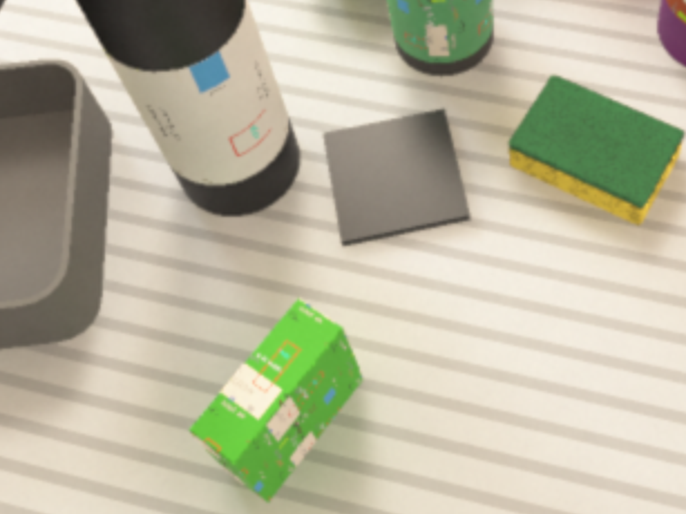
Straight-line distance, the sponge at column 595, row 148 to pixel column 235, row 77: 8.3 inches.
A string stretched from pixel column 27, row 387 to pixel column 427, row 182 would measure 10.0 inches.
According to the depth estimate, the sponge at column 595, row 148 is 24.2 inches from the camera.
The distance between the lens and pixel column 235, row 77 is 21.8 inches.
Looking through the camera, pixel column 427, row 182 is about 25.4 inches away.
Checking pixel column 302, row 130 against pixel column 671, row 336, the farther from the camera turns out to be pixel column 302, row 130.
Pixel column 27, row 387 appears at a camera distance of 24.9 inches.
